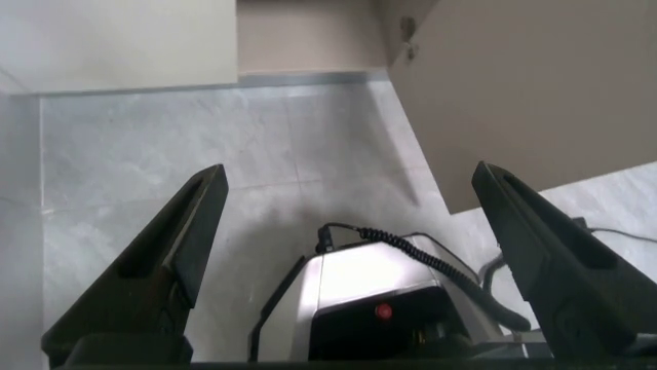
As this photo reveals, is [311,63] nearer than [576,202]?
Yes

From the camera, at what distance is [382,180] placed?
0.886 meters

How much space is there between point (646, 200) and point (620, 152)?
0.970 m

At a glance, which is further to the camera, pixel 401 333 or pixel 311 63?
pixel 311 63

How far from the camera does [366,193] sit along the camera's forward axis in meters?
0.866

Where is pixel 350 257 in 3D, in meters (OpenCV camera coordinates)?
(0.042, 0.114, 0.578)

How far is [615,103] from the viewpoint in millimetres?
397

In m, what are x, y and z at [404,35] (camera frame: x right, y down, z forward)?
(0.173, -0.343, 0.734)

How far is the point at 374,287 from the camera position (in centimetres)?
57.5

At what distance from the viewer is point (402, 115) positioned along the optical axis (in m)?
0.950

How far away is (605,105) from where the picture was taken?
40.7 cm

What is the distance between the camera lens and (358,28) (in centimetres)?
81.3

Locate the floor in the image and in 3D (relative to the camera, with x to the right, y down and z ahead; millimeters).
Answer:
(154,154), at (-390, -82, 757)

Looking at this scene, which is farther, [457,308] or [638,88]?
[457,308]

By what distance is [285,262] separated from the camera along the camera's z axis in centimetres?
76.9

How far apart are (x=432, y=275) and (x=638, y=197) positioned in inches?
37.75

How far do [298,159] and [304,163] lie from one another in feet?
0.061

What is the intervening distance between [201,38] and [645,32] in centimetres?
61.1
